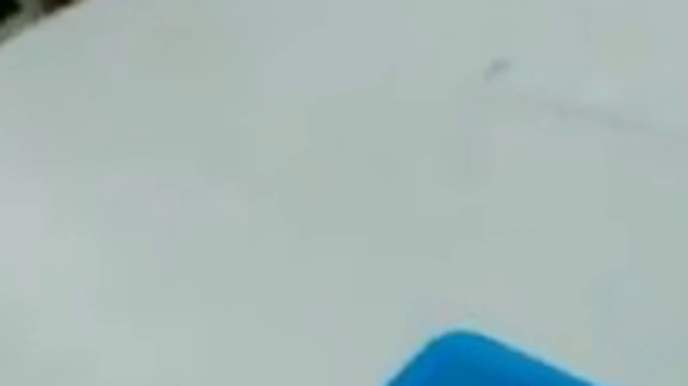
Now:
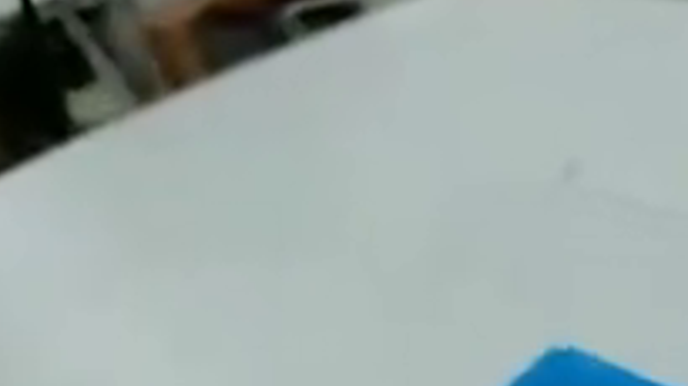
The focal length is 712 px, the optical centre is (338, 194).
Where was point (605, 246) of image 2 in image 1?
[541, 163]
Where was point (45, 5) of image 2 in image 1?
out of view
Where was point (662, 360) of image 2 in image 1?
[619, 320]
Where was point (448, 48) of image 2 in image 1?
out of view
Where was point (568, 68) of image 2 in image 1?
out of view
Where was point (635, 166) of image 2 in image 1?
[579, 61]
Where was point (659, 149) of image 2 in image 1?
[608, 41]
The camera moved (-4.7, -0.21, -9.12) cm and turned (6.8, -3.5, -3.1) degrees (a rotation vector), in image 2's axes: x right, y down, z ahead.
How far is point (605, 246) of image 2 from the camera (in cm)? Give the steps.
In image 1: (541, 163)
Lens distortion: too large to triangulate
Depth ≈ 41.5 cm
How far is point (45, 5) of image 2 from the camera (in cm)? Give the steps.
In image 1: out of view, so can't triangulate
Depth ≈ 182.5 cm
